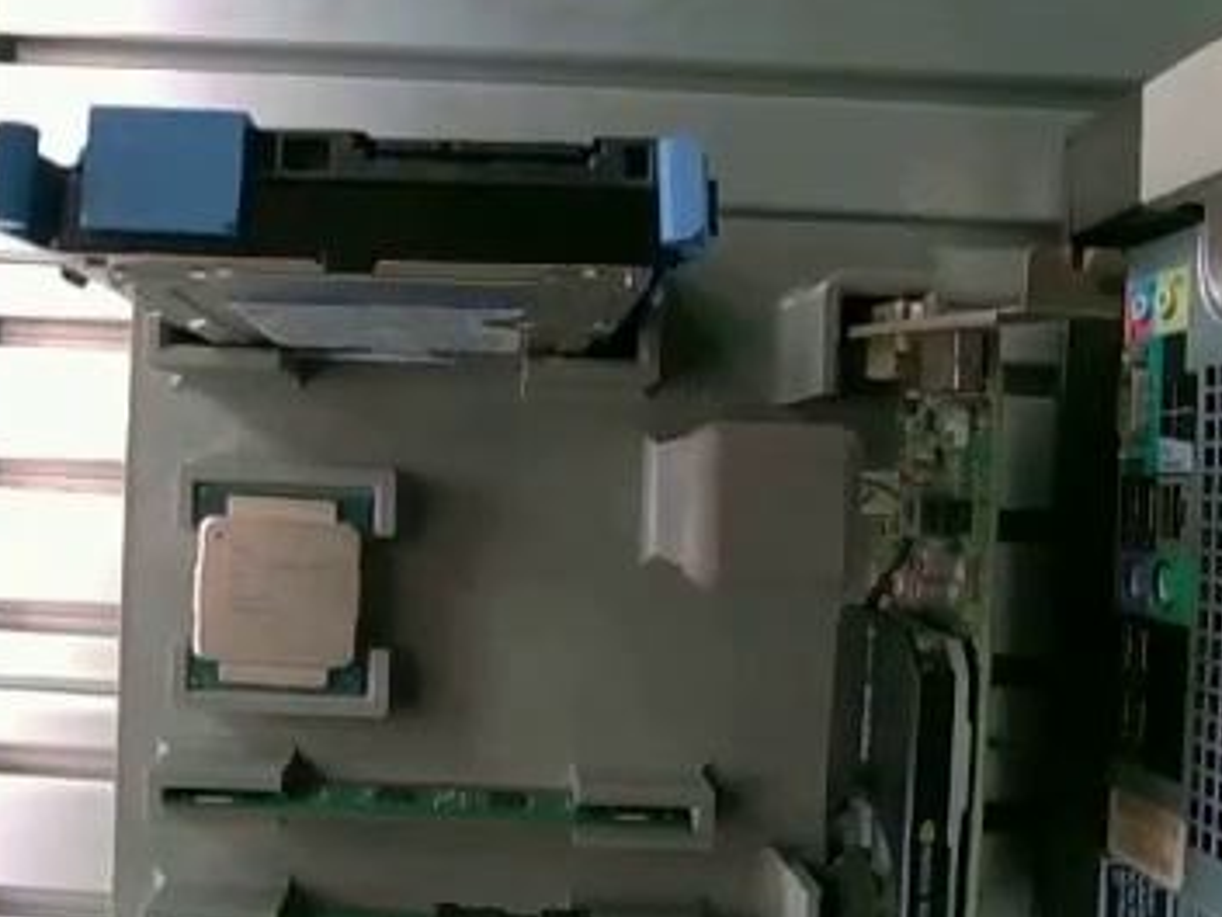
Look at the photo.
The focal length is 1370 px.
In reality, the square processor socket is 4.4 cm wide.
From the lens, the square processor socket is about 35.9 cm away.
